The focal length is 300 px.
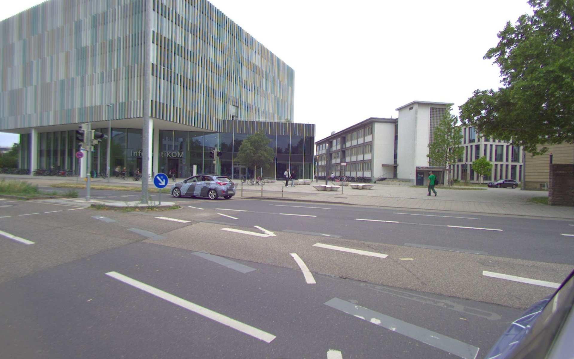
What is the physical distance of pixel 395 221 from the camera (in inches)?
379

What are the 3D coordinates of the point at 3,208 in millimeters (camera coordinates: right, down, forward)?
(-10154, 1149, 10767)

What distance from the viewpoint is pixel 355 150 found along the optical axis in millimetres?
63792

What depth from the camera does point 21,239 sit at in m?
6.21

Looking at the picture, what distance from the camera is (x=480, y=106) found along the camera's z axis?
20.0m

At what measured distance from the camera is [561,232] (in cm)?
836

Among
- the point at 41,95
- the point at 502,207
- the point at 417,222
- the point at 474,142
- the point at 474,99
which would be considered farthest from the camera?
the point at 474,142

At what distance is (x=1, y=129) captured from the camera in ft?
182

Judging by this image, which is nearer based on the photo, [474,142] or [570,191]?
[570,191]

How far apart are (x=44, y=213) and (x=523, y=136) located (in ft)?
109

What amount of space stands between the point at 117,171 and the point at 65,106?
1255cm

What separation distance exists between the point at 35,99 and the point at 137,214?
56784 mm

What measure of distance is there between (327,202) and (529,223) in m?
9.32

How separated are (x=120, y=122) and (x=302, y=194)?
34.8m

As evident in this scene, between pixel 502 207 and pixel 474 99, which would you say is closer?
pixel 502 207

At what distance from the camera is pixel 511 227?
358 inches

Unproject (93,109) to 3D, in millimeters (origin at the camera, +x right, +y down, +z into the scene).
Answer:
(-27556, -9240, 43078)

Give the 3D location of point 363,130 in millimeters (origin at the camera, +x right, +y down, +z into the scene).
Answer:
(15666, -8490, 58156)

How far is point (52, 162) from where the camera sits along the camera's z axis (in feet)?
185

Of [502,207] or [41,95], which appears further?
[41,95]

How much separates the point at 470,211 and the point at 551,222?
384 centimetres

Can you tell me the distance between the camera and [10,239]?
243 inches

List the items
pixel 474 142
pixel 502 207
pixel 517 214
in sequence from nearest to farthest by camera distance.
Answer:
pixel 517 214 → pixel 502 207 → pixel 474 142
